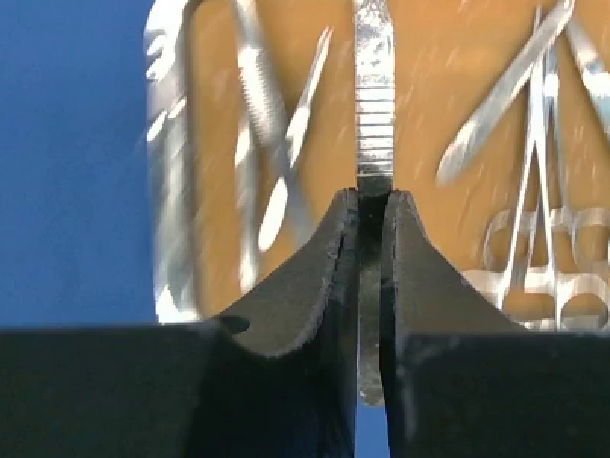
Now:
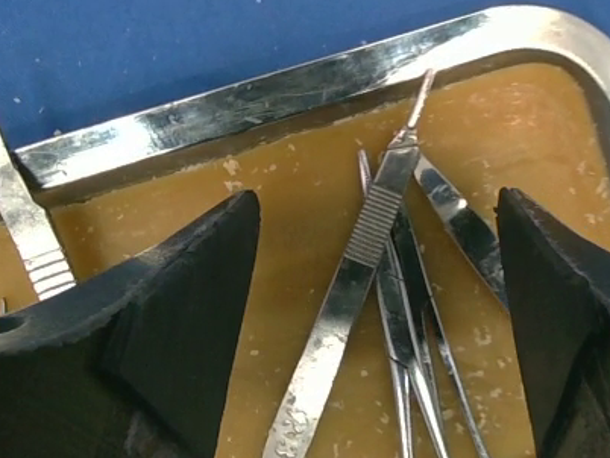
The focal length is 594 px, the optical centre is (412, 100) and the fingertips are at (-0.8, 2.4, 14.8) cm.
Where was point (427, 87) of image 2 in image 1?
out of view
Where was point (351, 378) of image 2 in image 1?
[498, 138]
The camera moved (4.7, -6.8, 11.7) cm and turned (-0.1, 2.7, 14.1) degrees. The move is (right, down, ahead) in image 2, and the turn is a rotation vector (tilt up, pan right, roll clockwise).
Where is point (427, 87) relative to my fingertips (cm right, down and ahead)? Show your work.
Same point in image 1: out of view, so can't triangulate
Depth by eye: about 15.8 cm
Right of the camera = (x - centre x) * depth / focal length = (427 - 412) * 15.8 / 594 = 0.4 cm
Down from the camera = (y - centre y) * depth / focal length = (87 - 100) * 15.8 / 594 = -0.3 cm
Offset = (right, down, depth) - fingertips = (0.4, -0.3, 15.8) - (-0.8, 2.4, 14.8) = (1.2, -2.7, 1.0) cm
Would the fingertips close on that exact spot? no
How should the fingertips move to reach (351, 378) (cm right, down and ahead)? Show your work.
Same point in image 1: (498, 138)
Lens distortion: small
With the camera's turn undone = (498, 138) rotated by (0.1, -2.7, -14.1) degrees = (476, 118)
Parallax in y = 118 - 378 = -260 px
Pixels from centre = 118 - 100 = 18 px
Depth = (focal length * move down - pixels from centre * move ahead) / parallax = (594 * (-6.8) - 18 * 11.7) / (-260) = (-4039.2 - 210.6) / (-260) = -4249.8 / (-260) = 16.3 cm
Right of the camera = (x - centre x) * depth / focal length = (351 - 412) * 16.3 / 594 = -1.7 cm
Down from the camera = (y - centre y) * depth / focal length = (378 - 100) * 16.3 / 594 = 7.6 cm
Offset = (right, down, depth) - fingertips = (-1.7, 7.6, 16.3) - (-0.8, 2.4, 14.8) = (-0.9, 5.2, 1.5) cm
Would the fingertips close on that exact spot? no
